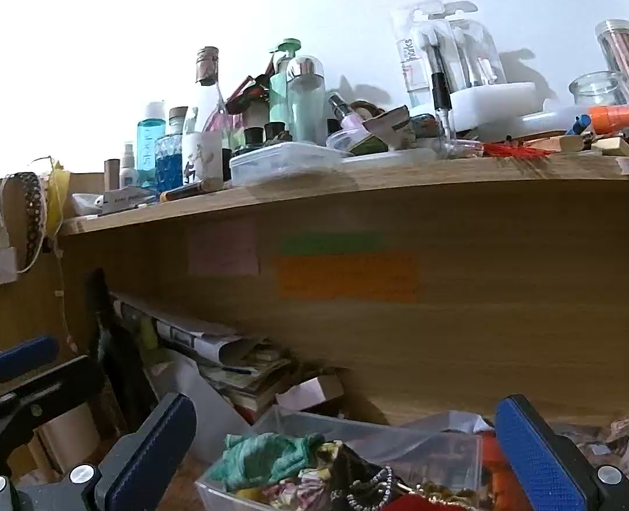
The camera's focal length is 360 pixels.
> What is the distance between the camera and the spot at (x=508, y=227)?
38.0 centimeters
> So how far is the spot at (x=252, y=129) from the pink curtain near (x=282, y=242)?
This photo doesn't show any pink curtain.
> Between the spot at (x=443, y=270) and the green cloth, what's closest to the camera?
the green cloth
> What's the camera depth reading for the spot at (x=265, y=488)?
27.8 centimeters
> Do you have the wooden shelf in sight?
yes
